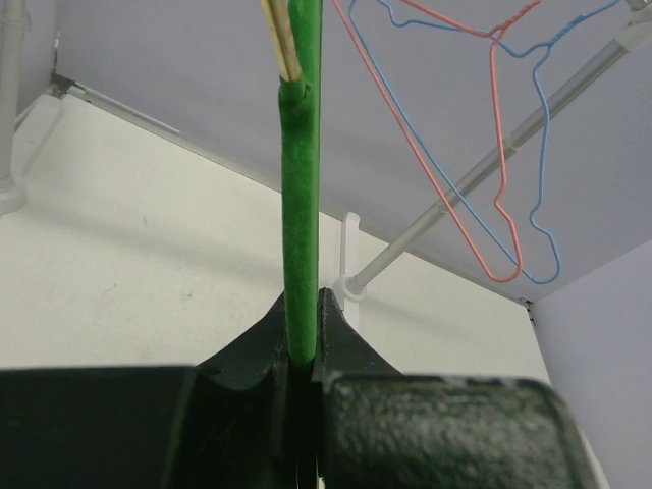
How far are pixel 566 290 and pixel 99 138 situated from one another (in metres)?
1.08

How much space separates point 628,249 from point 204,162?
94.2 centimetres

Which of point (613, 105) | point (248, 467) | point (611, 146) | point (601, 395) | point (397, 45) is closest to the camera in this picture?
point (248, 467)

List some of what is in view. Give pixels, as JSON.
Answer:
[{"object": "green hanger", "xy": [302, 205]}]

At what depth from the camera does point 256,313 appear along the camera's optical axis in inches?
23.78

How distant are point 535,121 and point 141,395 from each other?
498 mm

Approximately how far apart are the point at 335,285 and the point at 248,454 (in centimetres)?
66.0

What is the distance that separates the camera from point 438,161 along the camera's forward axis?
759 millimetres

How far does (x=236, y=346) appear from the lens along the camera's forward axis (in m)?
0.09

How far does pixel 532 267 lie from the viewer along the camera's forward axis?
968mm

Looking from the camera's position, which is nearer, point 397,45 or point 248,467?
point 248,467

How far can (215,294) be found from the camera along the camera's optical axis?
0.59 m

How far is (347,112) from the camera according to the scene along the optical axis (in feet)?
2.28

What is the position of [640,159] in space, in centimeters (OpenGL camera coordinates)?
(57.9, 16.4, -72.4)

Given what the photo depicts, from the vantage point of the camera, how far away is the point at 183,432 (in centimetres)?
3.1

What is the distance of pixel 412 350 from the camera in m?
0.73

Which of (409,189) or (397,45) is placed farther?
(409,189)

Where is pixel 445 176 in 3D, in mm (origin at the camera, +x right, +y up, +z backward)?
(238, 141, -782)
